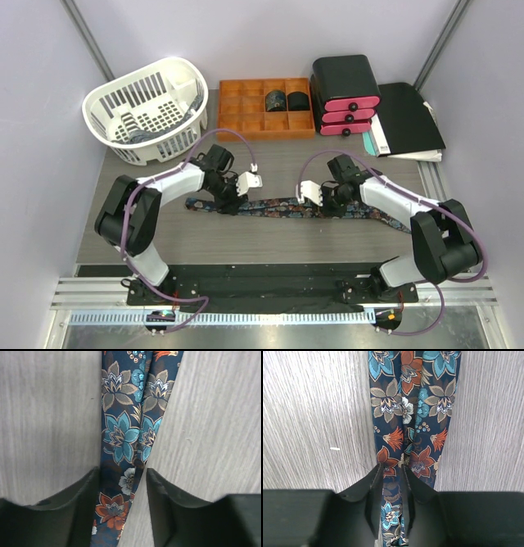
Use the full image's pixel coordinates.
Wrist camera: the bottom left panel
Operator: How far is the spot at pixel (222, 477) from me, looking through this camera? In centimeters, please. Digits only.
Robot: 17.1
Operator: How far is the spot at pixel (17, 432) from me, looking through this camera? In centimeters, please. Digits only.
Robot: 13.5
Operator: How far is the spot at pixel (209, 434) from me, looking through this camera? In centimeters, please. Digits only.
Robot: 15.5
